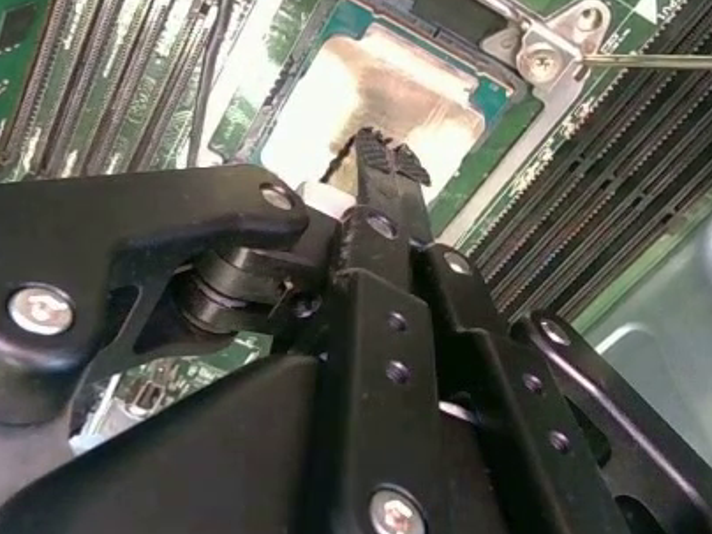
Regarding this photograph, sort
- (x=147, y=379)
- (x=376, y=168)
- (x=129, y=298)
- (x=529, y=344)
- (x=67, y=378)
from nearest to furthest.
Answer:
(x=67, y=378)
(x=129, y=298)
(x=529, y=344)
(x=376, y=168)
(x=147, y=379)

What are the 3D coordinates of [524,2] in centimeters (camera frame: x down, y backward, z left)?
(-5.8, -15.0, -3.7)

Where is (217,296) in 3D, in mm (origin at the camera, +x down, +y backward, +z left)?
(4, -107, 21)

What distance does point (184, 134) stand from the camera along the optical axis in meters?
0.170

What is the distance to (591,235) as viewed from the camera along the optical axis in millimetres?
188

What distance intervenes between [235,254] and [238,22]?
72 mm

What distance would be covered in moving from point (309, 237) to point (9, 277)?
57 mm

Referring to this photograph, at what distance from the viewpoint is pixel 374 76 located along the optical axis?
153 mm

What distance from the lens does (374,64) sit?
5.97 inches

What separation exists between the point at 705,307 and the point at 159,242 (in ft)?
0.477

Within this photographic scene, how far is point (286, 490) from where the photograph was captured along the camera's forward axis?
0.069m

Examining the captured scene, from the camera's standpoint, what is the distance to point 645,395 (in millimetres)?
186

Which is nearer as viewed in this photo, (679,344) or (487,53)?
(487,53)

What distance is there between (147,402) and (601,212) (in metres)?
0.150

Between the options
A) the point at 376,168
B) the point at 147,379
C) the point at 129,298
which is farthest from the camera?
the point at 147,379

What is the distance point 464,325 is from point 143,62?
9.9cm

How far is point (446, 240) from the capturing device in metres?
0.188

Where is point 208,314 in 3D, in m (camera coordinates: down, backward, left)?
(0.007, -0.107, 0.023)

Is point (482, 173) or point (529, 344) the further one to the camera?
point (482, 173)

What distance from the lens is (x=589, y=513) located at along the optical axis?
0.256 feet

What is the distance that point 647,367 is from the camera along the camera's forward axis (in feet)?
0.620

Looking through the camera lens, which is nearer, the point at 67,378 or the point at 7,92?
the point at 67,378

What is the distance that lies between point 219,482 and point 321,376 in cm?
2.2
